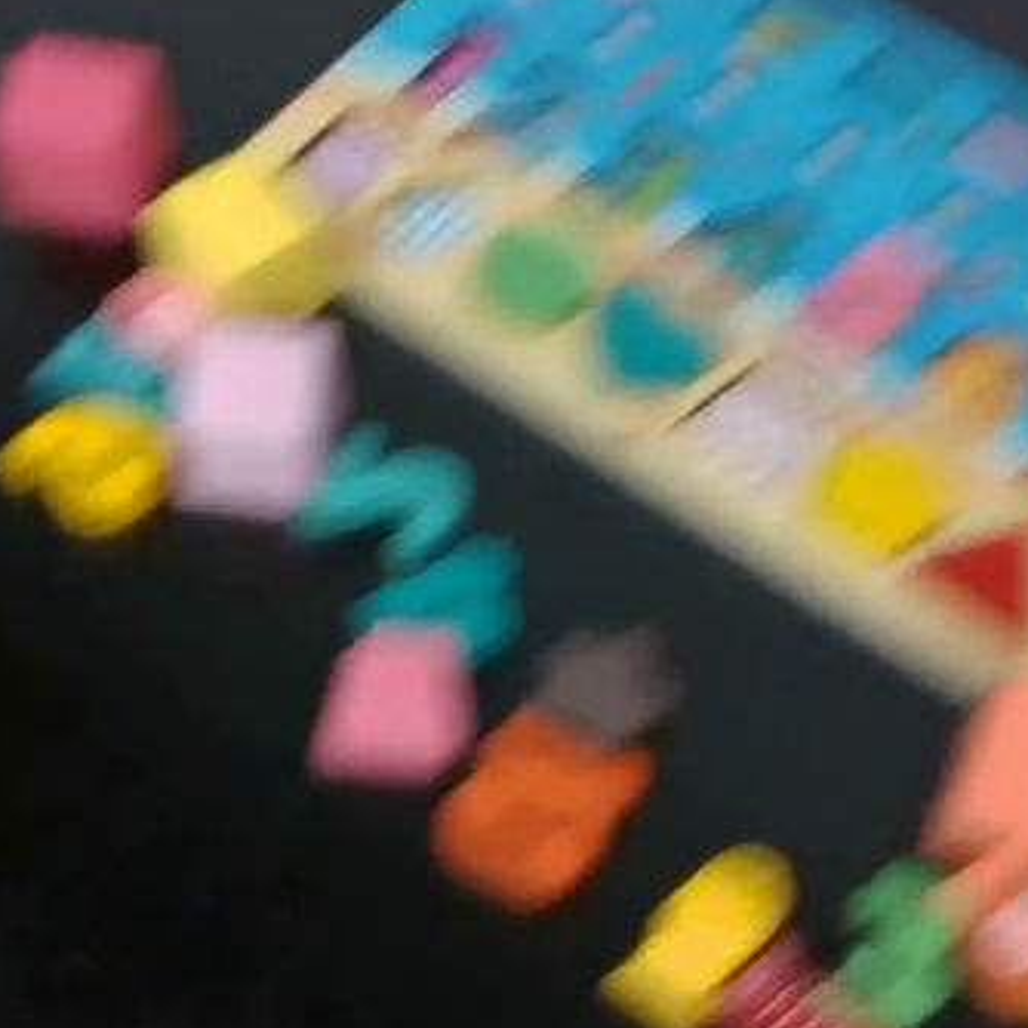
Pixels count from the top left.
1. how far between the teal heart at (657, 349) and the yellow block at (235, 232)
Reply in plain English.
The real-world distance between the teal heart at (657, 349) and the yellow block at (235, 232) is approximately 112 millimeters.
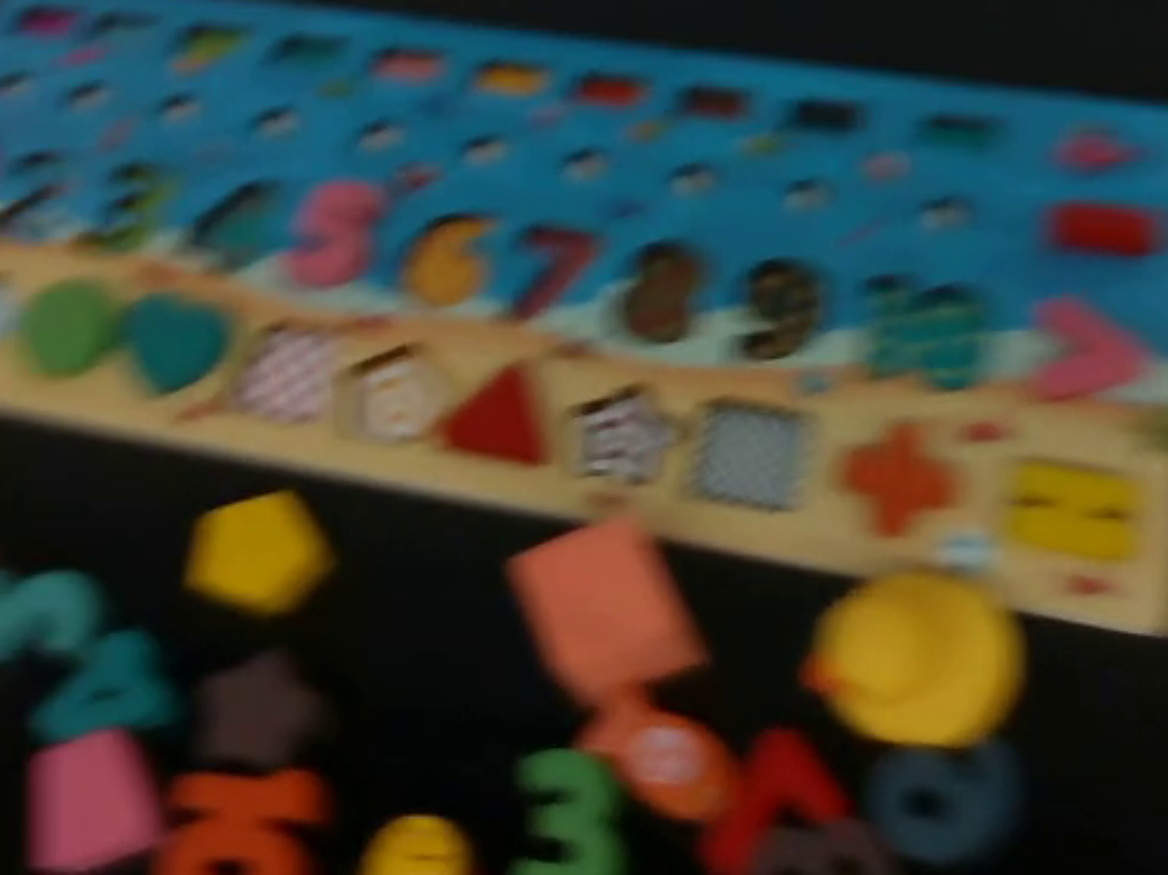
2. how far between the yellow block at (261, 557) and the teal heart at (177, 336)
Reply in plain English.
The real-world distance between the yellow block at (261, 557) and the teal heart at (177, 336) is approximately 84 millimeters.
